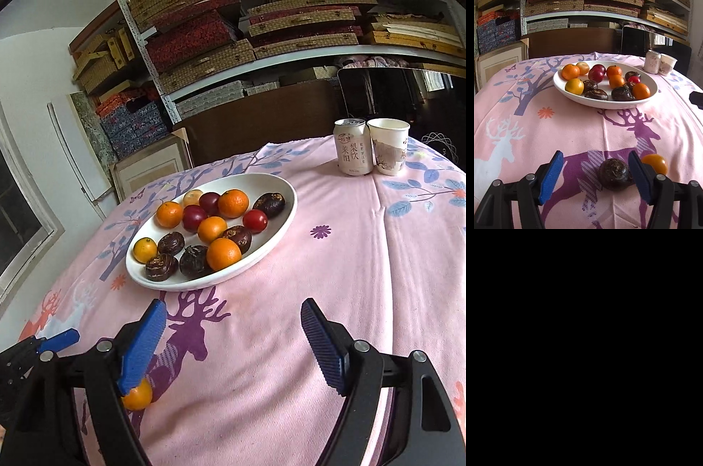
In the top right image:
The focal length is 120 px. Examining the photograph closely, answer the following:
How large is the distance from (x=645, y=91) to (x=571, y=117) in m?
0.153

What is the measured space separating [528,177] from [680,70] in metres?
1.683

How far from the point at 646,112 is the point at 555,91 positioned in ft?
0.699

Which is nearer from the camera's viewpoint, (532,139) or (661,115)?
(532,139)

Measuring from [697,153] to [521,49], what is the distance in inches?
50.52

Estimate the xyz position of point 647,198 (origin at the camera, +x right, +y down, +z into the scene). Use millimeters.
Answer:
(36, 52, 57)

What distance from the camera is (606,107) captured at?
0.208 metres

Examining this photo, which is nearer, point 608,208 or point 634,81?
point 608,208

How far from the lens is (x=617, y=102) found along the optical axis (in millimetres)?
192

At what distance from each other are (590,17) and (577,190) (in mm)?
1341

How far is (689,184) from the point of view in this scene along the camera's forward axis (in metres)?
0.054

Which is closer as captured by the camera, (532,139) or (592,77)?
(532,139)

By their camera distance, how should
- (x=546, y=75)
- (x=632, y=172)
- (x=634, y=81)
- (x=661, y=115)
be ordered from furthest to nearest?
(x=546, y=75)
(x=634, y=81)
(x=661, y=115)
(x=632, y=172)

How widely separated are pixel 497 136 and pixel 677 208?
11.89 inches

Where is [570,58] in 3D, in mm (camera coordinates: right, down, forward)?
(-77, -244, 493)

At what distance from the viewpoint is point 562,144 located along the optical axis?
17.5 centimetres

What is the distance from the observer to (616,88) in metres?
0.240

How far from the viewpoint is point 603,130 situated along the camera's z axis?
0.198 metres

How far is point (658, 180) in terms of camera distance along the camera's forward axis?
63 mm

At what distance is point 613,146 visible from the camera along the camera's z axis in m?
0.174

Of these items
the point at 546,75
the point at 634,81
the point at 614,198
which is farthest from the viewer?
the point at 546,75

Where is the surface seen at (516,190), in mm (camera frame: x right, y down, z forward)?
(-51, 50, 61)

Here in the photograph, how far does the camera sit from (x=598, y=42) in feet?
3.337
